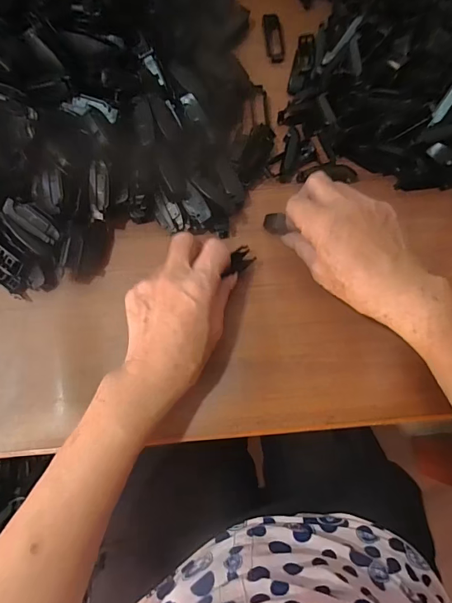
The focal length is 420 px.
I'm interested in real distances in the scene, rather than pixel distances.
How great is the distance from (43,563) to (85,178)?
0.917ft

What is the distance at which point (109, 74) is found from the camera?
35.5cm

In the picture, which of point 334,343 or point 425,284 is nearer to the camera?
point 425,284

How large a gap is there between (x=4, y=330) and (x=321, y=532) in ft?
1.17

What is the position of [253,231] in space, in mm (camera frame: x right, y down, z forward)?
(26, -66, 396)

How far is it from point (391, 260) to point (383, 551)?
0.29m

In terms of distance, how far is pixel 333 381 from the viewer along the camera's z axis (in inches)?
14.25

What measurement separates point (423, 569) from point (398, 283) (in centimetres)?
31.2

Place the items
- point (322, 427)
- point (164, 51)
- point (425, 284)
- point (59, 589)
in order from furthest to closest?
point (164, 51) > point (322, 427) > point (425, 284) > point (59, 589)

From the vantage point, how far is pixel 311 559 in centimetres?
37.7

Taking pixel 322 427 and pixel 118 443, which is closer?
pixel 118 443

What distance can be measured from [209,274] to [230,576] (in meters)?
0.26

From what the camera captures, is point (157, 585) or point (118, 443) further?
point (157, 585)

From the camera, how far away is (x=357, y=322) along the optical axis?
0.37 metres

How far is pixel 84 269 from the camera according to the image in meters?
0.38

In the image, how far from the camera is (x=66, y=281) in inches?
14.76

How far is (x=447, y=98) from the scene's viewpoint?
1.208 feet

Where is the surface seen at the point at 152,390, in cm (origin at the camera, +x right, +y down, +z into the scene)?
(-5.1, 6.3, 29.5)

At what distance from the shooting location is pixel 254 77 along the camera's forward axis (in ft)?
1.40

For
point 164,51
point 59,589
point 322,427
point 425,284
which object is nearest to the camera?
point 59,589

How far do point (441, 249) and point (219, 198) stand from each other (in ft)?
0.72

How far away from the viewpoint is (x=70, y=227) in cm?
35.6

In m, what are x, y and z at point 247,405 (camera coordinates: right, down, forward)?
(0.018, 0.089, 0.359)
